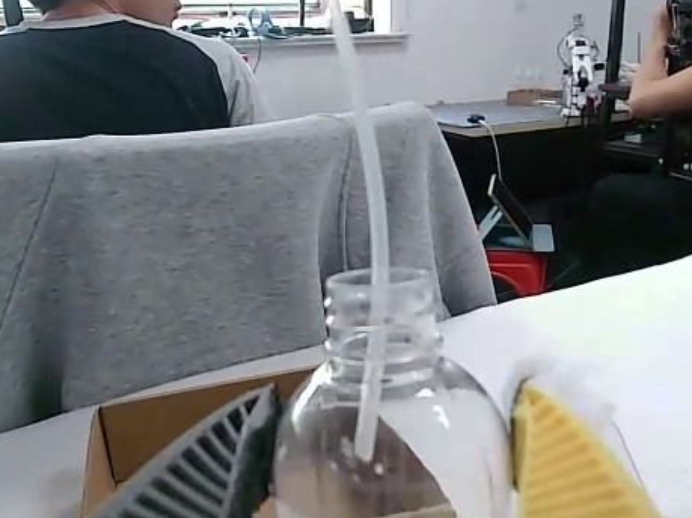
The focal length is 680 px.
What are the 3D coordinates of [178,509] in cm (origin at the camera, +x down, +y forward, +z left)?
(3.4, 9.2, 2.2)

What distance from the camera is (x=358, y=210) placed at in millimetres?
601

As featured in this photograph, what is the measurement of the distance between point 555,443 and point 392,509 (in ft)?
0.092

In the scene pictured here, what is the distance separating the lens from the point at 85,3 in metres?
0.890

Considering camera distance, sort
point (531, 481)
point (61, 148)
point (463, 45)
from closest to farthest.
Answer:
point (531, 481)
point (61, 148)
point (463, 45)

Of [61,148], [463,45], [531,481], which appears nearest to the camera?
[531,481]

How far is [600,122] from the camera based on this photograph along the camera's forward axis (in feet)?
6.404

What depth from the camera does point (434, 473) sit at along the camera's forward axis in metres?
0.110

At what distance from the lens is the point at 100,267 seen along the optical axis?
1.718ft

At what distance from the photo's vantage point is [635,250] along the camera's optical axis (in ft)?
5.515

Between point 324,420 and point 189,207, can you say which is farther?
point 189,207

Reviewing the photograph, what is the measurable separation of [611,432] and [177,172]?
36.0 centimetres

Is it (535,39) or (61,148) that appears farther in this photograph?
(535,39)

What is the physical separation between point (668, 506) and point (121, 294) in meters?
0.408

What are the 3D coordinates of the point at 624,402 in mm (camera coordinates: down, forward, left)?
(100, 473, -195)

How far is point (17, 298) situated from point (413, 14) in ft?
8.294

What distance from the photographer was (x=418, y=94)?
286.4cm

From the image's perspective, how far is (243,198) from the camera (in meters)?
0.551

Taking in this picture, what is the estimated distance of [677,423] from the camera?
1.449 ft

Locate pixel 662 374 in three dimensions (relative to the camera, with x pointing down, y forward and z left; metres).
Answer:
(0.086, 0.505, -0.236)

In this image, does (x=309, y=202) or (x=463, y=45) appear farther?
(x=463, y=45)

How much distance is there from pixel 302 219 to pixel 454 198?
0.161 m

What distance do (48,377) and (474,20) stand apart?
8.788 ft
